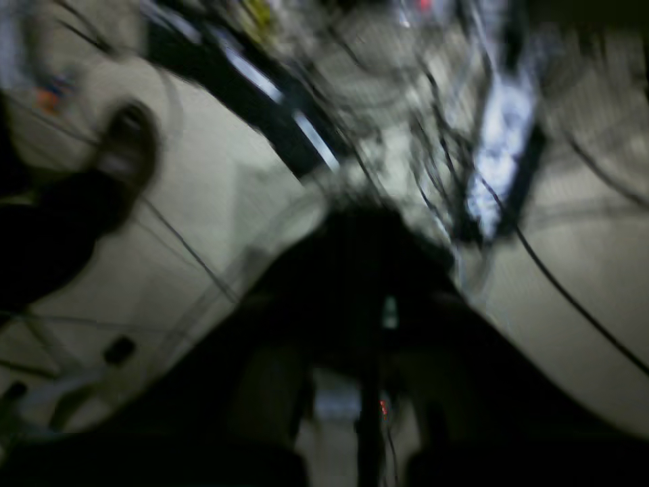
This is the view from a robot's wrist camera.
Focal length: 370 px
Looking through the camera, the point at (592, 310) is about 72.2 cm away.
The distance between the lens and the point at (343, 95) is 61.1 cm.
From the viewpoint of this photo, the point at (76, 331) is 95.7 cm away.
The distance from the camera to the point at (359, 79) is 59.4 cm.
The distance separating the point at (592, 310) and the point at (641, 146) is roughly 34.8 cm.
The image puts the point at (488, 62) at a depth of 52.2 cm.
